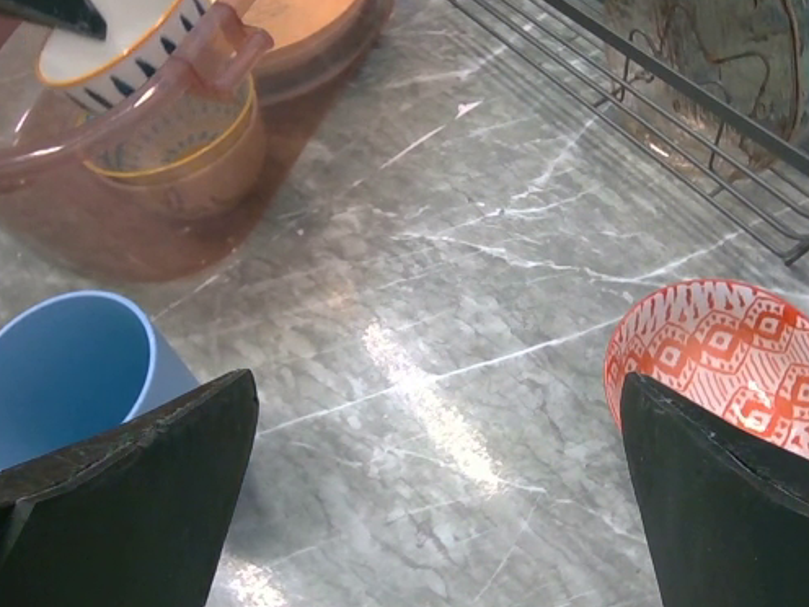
Input: What direction, left or right, puts the gripper in line with the red-patterned ceramic bowl at 718,340?
Output: Right
Input: How far is the red-patterned ceramic bowl at 718,340 beyond where the jaws currently end, along the gripper axis, in cm?
Output: 13.9 cm
Input: What's the remaining forward stroke to the light-blue cup at 80,364, in cm?
Output: 9.9 cm
Input: Please say if the light-blue cup at 80,364 is on the left or right of the tool.
Output: Left
